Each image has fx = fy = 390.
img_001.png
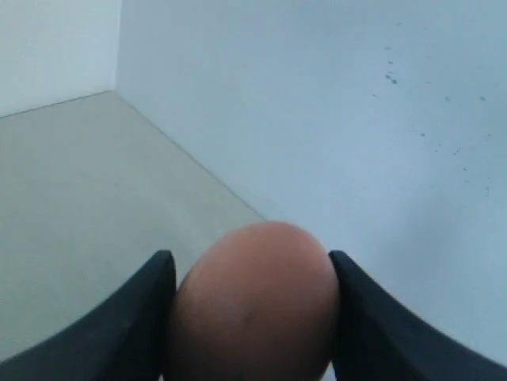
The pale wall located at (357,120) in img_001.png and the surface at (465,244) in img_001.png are 19.4 cm apart.
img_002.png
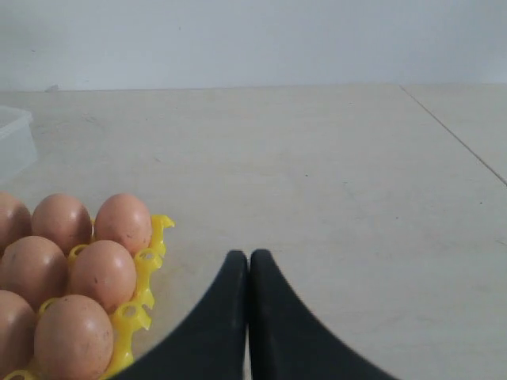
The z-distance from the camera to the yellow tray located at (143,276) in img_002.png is 29.5 cm.
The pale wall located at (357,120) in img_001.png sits 48.9 cm from the camera.
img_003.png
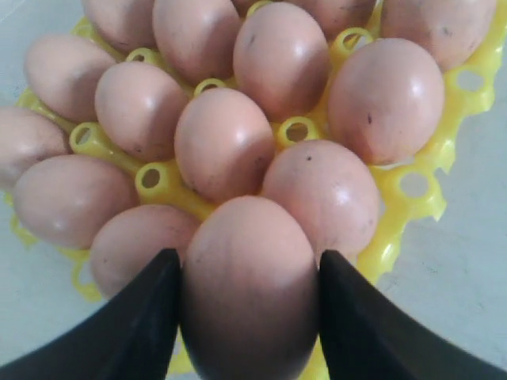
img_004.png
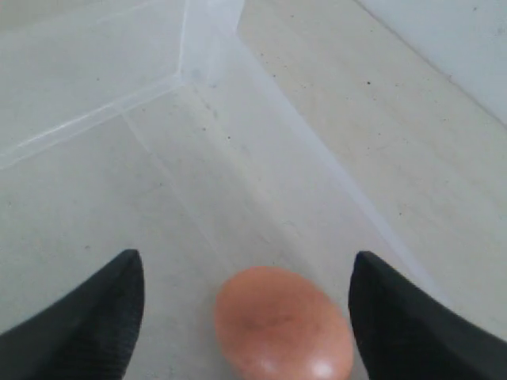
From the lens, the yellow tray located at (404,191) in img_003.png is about 15.2 cm away.
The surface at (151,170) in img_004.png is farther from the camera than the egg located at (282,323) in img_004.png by 6.3 cm.
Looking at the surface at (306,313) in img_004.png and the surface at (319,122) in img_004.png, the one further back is the surface at (319,122) in img_004.png.
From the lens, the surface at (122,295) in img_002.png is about 27.0 cm away.
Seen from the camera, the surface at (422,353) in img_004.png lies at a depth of 7.7 cm.
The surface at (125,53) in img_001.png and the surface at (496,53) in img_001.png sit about 59.7 cm from each other.
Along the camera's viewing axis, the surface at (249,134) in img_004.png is 21.7 cm out.
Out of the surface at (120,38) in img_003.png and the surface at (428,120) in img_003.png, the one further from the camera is the surface at (120,38) in img_003.png.
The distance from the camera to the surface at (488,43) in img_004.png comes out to 23.0 cm.
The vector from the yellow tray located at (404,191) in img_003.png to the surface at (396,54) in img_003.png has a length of 5.2 cm.
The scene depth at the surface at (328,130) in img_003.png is 16.8 cm.
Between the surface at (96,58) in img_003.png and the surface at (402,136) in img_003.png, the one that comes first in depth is the surface at (402,136) in img_003.png.
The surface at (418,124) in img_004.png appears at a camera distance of 24.2 cm.
